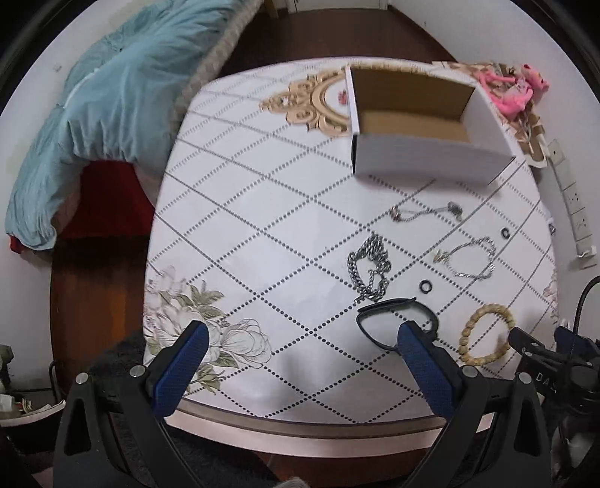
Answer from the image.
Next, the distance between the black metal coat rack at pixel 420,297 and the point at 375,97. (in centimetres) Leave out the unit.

not found

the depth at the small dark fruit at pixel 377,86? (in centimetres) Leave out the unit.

can't see any small dark fruit

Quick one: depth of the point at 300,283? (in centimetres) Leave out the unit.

22.3

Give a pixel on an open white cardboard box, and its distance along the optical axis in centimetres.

420,124, 23.9 centimetres

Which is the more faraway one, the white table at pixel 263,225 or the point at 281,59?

point at 281,59

